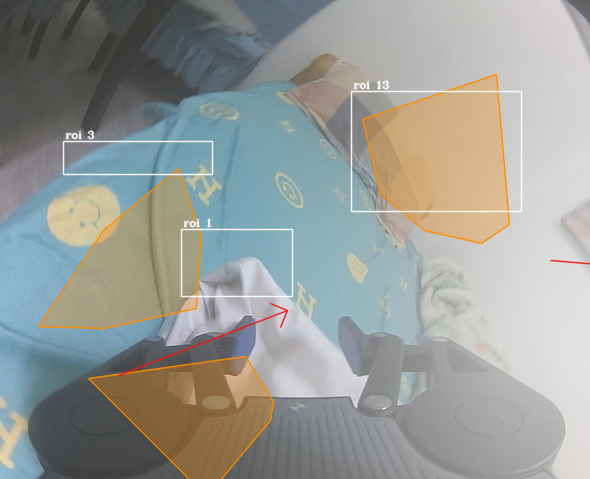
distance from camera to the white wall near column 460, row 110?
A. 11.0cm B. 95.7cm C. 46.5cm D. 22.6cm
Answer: B
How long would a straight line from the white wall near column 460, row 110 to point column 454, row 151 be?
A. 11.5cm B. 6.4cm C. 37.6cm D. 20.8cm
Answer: D
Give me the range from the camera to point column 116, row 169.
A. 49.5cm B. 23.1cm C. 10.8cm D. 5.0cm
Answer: B
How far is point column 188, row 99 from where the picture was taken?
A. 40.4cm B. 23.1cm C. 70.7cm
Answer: A
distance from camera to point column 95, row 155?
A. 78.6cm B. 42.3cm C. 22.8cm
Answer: C
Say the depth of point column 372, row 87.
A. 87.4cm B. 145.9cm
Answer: A
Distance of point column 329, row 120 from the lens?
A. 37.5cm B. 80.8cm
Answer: B
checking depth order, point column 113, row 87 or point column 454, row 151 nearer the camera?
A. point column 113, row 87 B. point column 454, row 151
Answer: A
